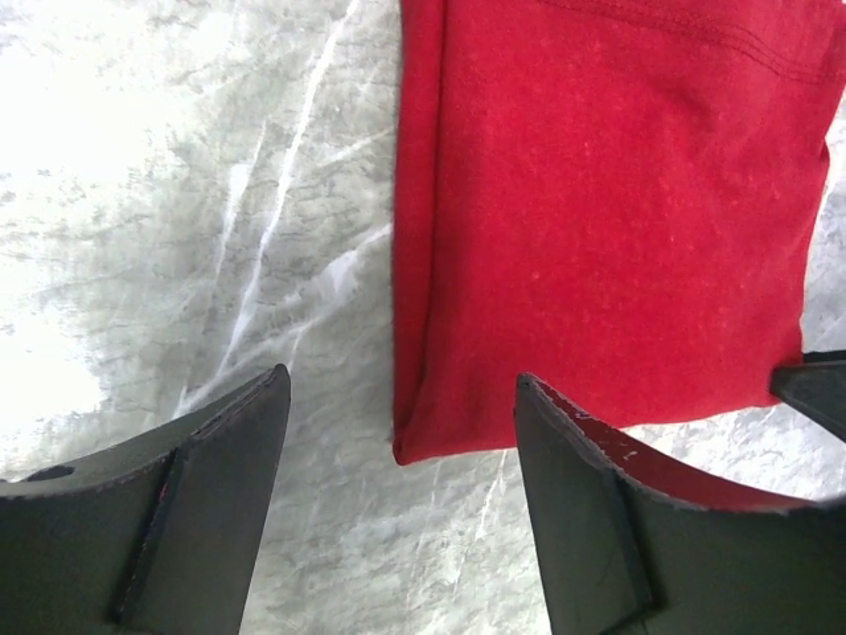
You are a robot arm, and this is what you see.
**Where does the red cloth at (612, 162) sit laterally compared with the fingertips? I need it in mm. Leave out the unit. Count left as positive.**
-80

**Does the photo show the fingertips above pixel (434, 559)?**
yes

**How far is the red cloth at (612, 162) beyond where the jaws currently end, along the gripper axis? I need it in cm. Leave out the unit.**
9.7

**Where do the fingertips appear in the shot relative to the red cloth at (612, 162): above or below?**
below

